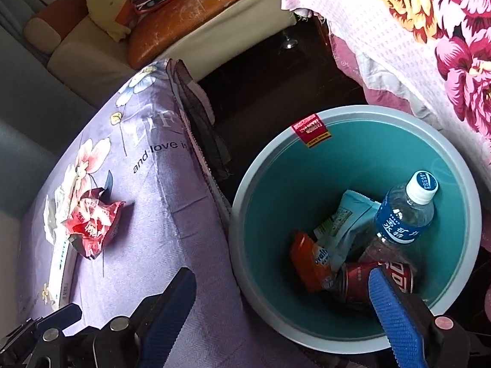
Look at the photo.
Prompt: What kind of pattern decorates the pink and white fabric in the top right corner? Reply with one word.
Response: Floral

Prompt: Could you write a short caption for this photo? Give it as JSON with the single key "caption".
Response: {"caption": "A gripper reaching over a round teal bin with discarded packaging inside, next to a purple flowered cloth"}

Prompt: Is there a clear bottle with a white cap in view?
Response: Yes, there is.

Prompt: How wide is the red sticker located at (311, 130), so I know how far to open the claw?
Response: Roughly 3 cm

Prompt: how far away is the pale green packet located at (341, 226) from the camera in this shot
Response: Roughly 35 cm

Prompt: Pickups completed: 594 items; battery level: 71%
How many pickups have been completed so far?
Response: 594 items

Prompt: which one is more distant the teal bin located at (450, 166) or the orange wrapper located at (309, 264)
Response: The orange wrapper

